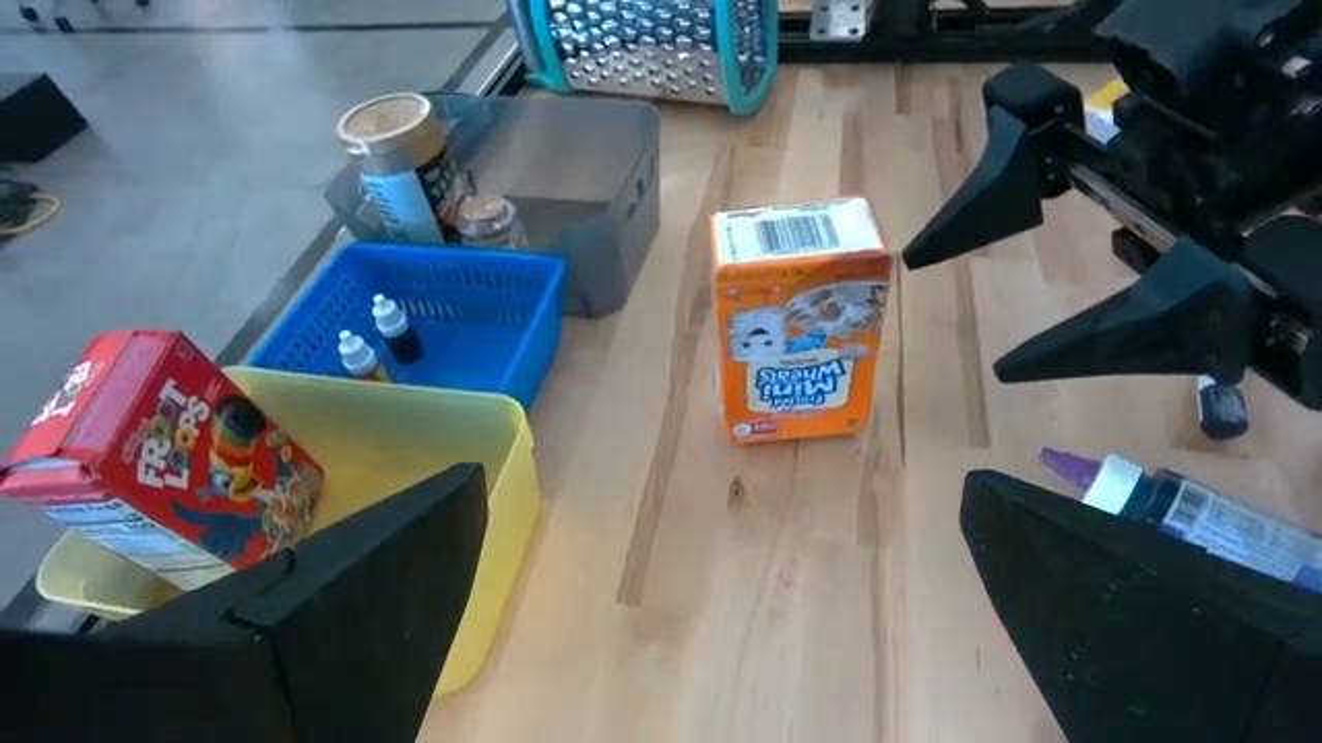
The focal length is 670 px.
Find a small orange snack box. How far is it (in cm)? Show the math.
Location: (800, 259)
Opposite edges: (718, 324), (883, 316)
Size in the image = sqrt((883 - 718)^2 + (324 - 316)^2) = 165 px
Actual size: about 7.0 cm
Distance = focal length * actual size / size in the image = 670 * 7.0 / 165 = 28.4 cm
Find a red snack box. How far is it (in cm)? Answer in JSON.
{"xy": [153, 461], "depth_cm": 26.3}
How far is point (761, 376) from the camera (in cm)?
31.9
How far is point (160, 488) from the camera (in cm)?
26.4
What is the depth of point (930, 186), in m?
0.49
